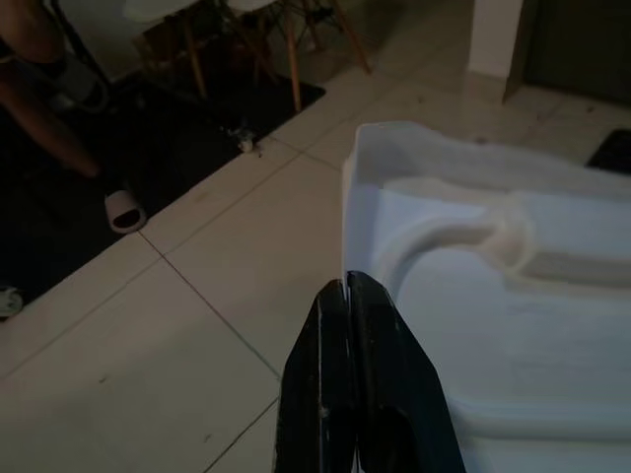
the white tray seen at <493, 286> z-depth (inches): 5.1
range to the surface at <501, 365> (inches): 4.5
the surface at <471, 233> camera distance (inches): 5.7
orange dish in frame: No
